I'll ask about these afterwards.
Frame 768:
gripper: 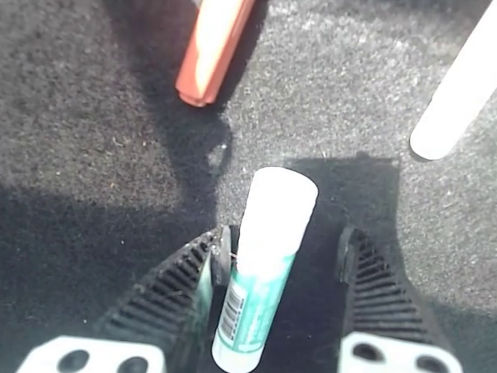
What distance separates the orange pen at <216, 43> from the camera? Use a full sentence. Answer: Along the camera's viewing axis, the orange pen at <216, 43> is 9.9 cm out.
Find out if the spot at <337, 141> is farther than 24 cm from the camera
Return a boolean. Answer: False
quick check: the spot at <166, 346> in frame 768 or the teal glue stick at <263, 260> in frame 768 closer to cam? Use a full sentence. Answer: Out of the spot at <166, 346> in frame 768 and the teal glue stick at <263, 260> in frame 768, closest to the camera is the spot at <166, 346> in frame 768.
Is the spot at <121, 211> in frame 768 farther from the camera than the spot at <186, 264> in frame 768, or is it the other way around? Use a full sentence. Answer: Comparing how far the spot at <121, 211> in frame 768 and the spot at <186, 264> in frame 768 are from the camera, the farther is the spot at <121, 211> in frame 768.
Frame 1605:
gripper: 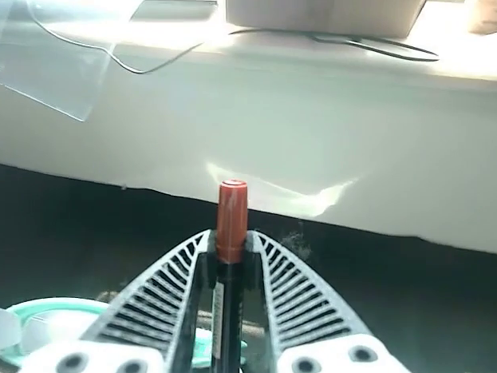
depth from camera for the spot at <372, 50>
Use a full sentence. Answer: The spot at <372, 50> lies at roughly 34.3 cm from the camera.
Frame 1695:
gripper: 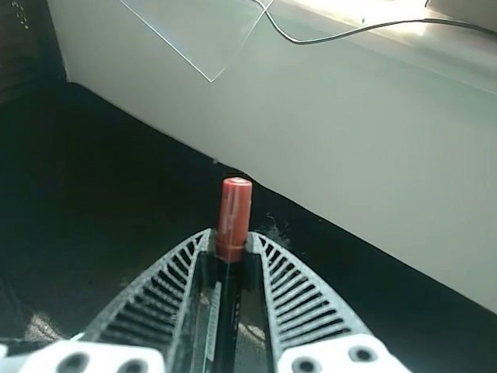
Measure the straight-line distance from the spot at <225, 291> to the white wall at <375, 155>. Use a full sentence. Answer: Measured point to point, the spot at <225, 291> and the white wall at <375, 155> are 31.0 cm apart.
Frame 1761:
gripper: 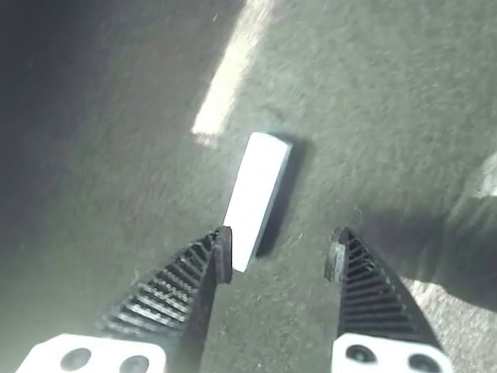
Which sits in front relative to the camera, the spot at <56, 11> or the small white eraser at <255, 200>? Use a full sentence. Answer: Comparing how far the spot at <56, 11> and the small white eraser at <255, 200> are from the camera, the nearer is the small white eraser at <255, 200>.
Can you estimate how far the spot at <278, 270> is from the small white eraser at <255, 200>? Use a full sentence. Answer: The distance of the small white eraser at <255, 200> from the spot at <278, 270> is about 3.8 cm.
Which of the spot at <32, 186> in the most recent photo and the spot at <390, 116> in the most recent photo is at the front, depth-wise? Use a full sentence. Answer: In the depth comparison of the spot at <32, 186> in the most recent photo and the spot at <390, 116> in the most recent photo, the closer one is the spot at <390, 116> in the most recent photo.
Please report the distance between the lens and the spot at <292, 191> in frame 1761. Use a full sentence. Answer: From where the picture was taken, the spot at <292, 191> in frame 1761 is about 17.0 cm away.
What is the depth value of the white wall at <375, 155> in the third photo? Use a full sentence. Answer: The picture puts the white wall at <375, 155> in the third photo at a depth of 38.5 cm.
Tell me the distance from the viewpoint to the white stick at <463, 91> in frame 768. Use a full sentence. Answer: Along the camera's viewing axis, the white stick at <463, 91> in frame 768 is 10.5 cm out.
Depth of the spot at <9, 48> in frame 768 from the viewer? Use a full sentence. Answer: The spot at <9, 48> in frame 768 sits 11.1 cm from the camera.
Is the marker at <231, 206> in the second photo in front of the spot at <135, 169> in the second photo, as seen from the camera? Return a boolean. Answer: True
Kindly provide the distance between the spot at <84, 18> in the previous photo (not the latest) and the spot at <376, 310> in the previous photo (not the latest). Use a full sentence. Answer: The 3D distance between the spot at <84, 18> in the previous photo (not the latest) and the spot at <376, 310> in the previous photo (not the latest) comes to 59.2 cm.
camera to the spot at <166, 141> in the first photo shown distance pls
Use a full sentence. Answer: The depth of the spot at <166, 141> in the first photo shown is 12.0 cm.
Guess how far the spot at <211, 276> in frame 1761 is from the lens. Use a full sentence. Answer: The camera's distance to the spot at <211, 276> in frame 1761 comes out to 11.4 cm.
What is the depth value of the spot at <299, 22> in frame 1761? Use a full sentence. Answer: Along the camera's viewing axis, the spot at <299, 22> in frame 1761 is 15.8 cm out.
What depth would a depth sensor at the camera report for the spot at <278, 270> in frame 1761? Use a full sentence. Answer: The estimated depth of the spot at <278, 270> in frame 1761 from the camera is 17.9 cm.
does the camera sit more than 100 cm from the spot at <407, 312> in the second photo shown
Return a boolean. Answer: False
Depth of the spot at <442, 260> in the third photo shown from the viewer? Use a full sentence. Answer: The picture puts the spot at <442, 260> in the third photo shown at a depth of 42.1 cm.
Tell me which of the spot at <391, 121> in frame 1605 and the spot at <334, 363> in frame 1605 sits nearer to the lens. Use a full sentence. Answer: Looking at the spot at <391, 121> in frame 1605 and the spot at <334, 363> in frame 1605, what sits nearer the lens is the spot at <334, 363> in frame 1605.
